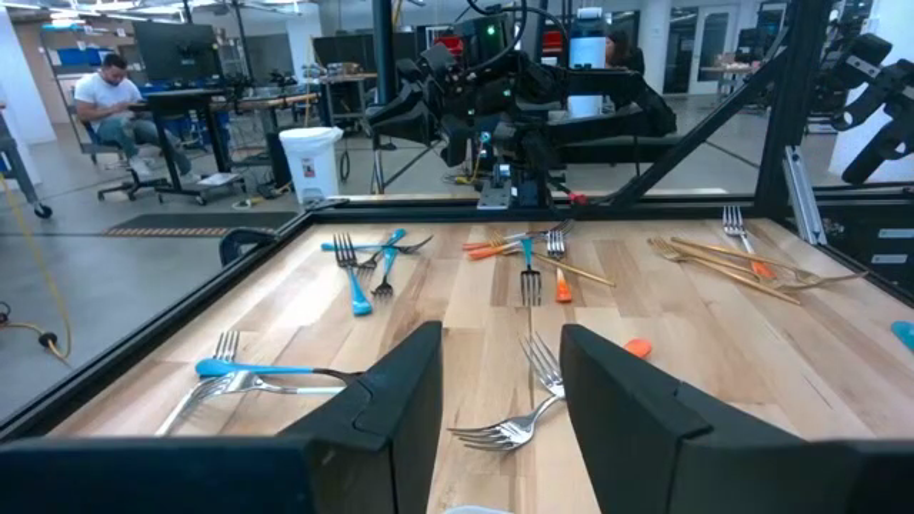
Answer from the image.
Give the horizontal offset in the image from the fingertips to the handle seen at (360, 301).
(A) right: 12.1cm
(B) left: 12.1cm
(B) left: 12.1cm

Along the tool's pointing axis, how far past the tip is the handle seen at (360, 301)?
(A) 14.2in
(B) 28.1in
(A) 14.2in

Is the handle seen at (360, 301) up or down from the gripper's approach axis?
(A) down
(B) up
(A) down

